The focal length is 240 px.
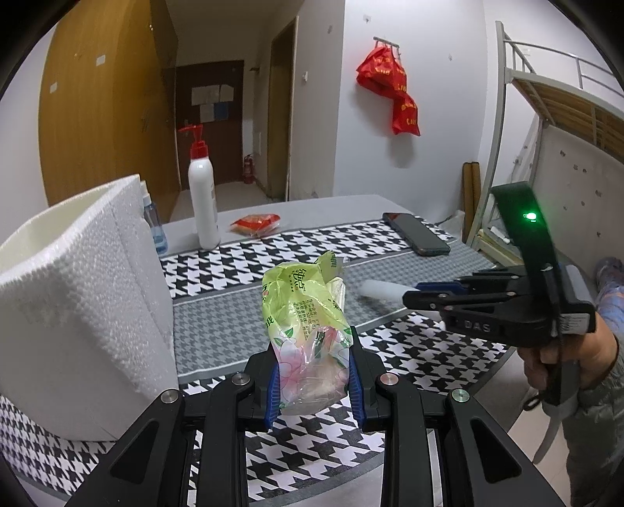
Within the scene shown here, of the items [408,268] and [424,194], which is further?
[424,194]

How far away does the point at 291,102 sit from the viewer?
5.507ft

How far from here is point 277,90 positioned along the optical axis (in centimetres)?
210.2

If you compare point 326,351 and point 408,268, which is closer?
point 326,351

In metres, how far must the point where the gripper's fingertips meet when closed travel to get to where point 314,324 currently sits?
0.030

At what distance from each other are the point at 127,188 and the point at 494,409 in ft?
1.251

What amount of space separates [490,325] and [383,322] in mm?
143

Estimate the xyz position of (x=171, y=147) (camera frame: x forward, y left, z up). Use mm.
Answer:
(2515, 1937, 1680)

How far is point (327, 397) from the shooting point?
94 mm

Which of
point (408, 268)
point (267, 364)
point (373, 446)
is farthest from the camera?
point (408, 268)

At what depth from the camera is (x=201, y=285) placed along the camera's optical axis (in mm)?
295

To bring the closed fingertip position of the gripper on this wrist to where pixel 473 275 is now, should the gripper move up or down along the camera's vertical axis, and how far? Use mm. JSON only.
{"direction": "up", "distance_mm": 31}

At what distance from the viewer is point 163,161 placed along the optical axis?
207.3 centimetres

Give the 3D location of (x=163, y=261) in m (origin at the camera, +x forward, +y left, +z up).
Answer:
(0.337, 0.244, 0.016)

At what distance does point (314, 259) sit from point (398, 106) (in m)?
1.413

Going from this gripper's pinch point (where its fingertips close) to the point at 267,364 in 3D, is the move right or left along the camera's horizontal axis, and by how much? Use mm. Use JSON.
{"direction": "left", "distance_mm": 18}

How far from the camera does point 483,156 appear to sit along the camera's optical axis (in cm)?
171.3

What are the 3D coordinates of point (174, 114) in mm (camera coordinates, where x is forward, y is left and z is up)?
(2525, 2062, 2324)

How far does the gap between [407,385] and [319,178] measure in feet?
5.300

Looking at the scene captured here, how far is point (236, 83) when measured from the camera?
265.0cm

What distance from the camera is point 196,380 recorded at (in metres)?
0.185

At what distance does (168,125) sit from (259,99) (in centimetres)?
125.8

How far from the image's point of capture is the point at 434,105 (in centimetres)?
130.1

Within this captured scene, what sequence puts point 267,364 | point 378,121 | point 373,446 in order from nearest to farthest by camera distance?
point 267,364
point 373,446
point 378,121

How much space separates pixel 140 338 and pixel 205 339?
108 mm

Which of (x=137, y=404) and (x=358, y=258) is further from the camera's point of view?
(x=358, y=258)

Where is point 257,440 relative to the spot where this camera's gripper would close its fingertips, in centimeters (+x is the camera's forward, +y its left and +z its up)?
(1.6, 4.3, -9.4)
